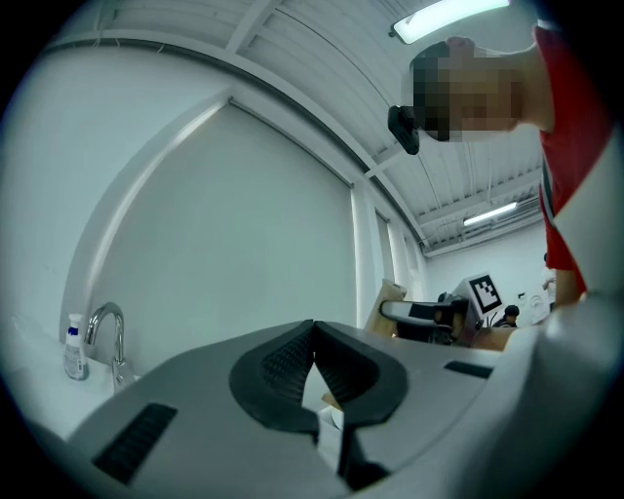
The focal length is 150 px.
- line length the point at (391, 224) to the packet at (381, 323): 236.0 cm.
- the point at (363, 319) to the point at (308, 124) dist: 173.8 cm.
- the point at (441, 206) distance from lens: 213.5 cm.
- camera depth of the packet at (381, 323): 19.4 cm.
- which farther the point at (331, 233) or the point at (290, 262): The point at (331, 233).
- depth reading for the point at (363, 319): 106.0 cm.
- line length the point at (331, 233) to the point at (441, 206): 251.9 cm.
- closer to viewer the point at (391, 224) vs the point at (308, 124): The point at (308, 124).
